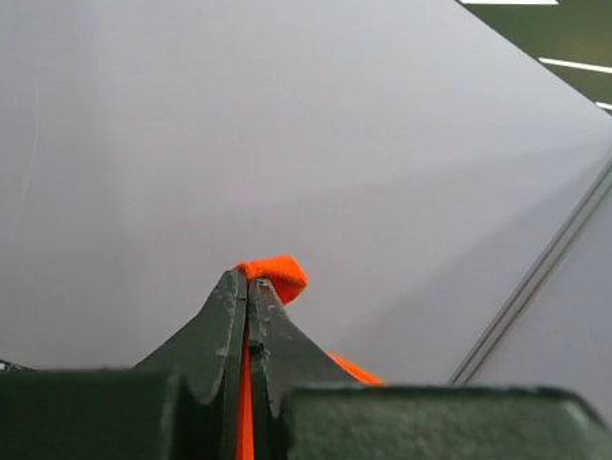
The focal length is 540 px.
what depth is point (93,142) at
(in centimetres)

80.9 cm.

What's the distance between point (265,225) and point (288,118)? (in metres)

0.196 m.

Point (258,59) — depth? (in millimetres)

821 mm.

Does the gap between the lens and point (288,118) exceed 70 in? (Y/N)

N.

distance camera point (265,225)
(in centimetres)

95.2 cm.

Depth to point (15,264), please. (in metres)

0.862 m.

